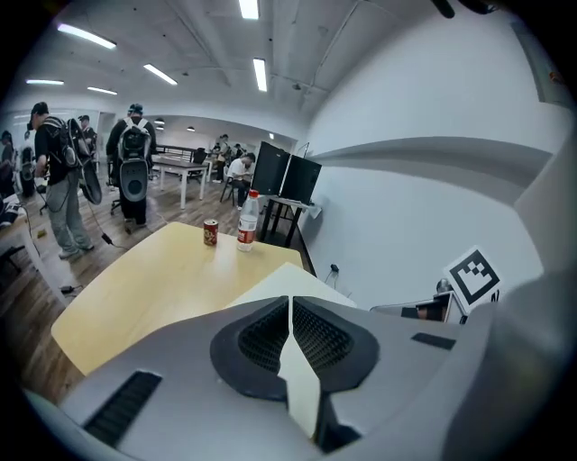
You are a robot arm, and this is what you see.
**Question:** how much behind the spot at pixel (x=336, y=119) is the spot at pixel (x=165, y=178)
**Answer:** Depth difference is 5.3 ft.

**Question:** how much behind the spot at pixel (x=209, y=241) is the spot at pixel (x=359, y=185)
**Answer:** Depth difference is 2.3 ft.

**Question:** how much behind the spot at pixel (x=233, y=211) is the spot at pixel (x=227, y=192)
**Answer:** Depth difference is 2.9 ft.

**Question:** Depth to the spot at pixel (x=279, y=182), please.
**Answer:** Somewhere near 4.6 ft.

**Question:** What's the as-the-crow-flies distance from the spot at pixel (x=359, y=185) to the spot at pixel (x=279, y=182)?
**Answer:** roughly 2.6 ft

